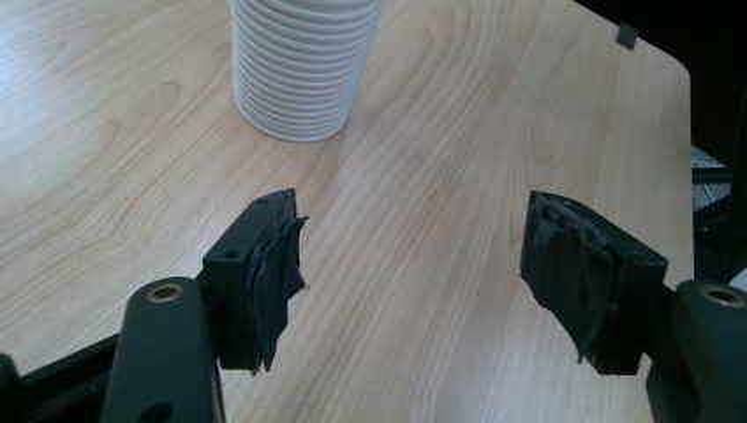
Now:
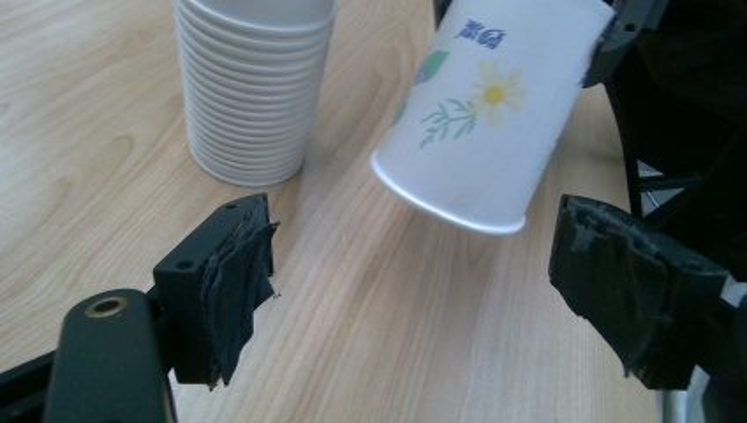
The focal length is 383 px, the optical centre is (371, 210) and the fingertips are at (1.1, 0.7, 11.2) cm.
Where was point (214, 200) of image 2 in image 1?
[256, 151]
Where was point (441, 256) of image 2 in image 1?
[482, 228]
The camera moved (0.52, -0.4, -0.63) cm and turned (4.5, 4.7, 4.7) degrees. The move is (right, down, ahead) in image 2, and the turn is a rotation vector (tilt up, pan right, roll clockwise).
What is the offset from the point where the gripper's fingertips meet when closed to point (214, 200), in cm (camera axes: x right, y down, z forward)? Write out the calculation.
Same point in image 1: (256, 151)
Lens distortion: small
Without the rotation = (256, 151) rotated by (-4.5, -4.7, -4.7) degrees = (219, 191)
Disparity in y = 191 - 200 = -9 px, too small to triangulate
Estimated depth ~ 21.7 cm
Right of the camera = (x - centre x) * depth / focal length = (214 - 371) * 21.7 / 383 = -8.9 cm
Down from the camera = (y - centre y) * depth / focal length = (200 - 210) * 21.7 / 383 = -0.6 cm
Offset = (right, down, depth) - fingertips = (-8.9, -0.6, 21.7) - (1.1, 0.7, 11.2) = (-10.0, -1.3, 10.5) cm
Is that point where the fingertips would close? no
